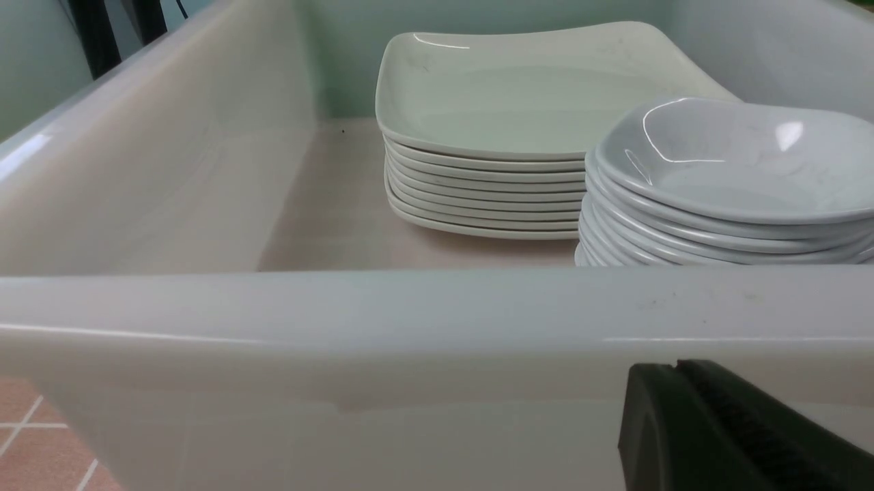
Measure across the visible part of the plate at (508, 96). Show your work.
Physical size ≈ 25.1 cm
Edges: (375, 102), (719, 84)
Apparent size = √((719 - 375)² + (102 - 84)²) = 344 px
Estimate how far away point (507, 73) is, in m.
0.534
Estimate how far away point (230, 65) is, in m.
0.379
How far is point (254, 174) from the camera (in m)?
0.415
